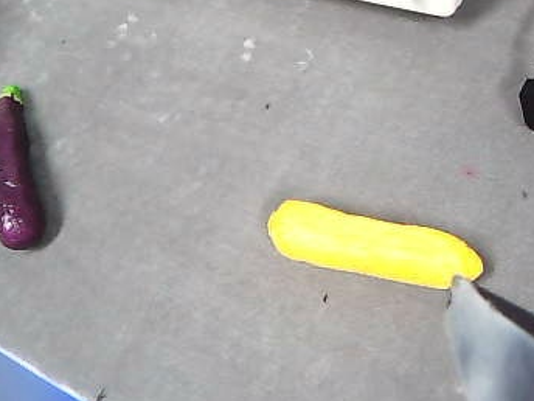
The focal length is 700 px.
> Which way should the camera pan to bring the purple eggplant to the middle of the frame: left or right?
left
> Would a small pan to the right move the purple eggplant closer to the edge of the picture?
yes
